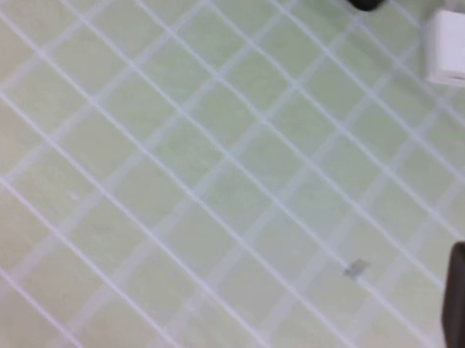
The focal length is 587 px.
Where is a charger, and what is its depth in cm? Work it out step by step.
Position in the image: (458, 47)
Endpoints: (458, 11), (458, 86)
Span in pixels = 86 - 11 = 75 px
Actual span ≈ 6.1 cm
Depth = focal length × actual span / span in pixels = 587 × 6.1 / 75 = 47.7 cm
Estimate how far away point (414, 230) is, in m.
0.452
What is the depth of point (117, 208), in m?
0.406
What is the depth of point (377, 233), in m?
0.445
